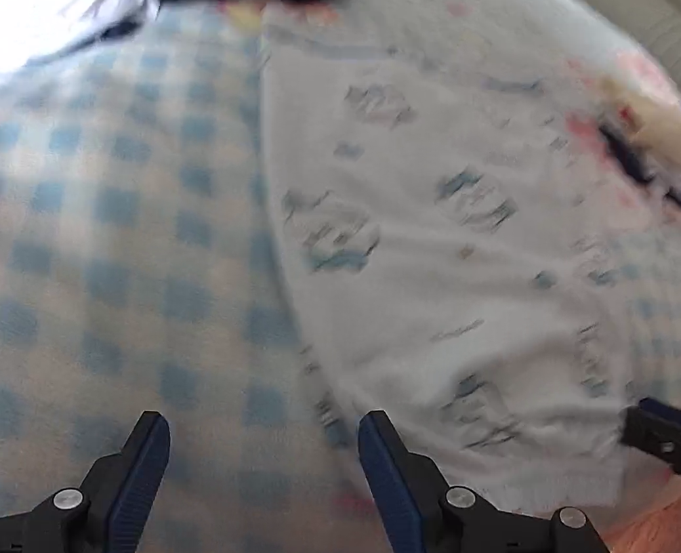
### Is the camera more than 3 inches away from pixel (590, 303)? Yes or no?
Yes

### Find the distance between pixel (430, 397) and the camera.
5.3 inches

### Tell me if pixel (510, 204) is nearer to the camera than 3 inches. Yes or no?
No

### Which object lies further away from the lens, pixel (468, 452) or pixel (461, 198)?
Pixel (461, 198)

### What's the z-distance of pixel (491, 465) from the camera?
5.2 inches

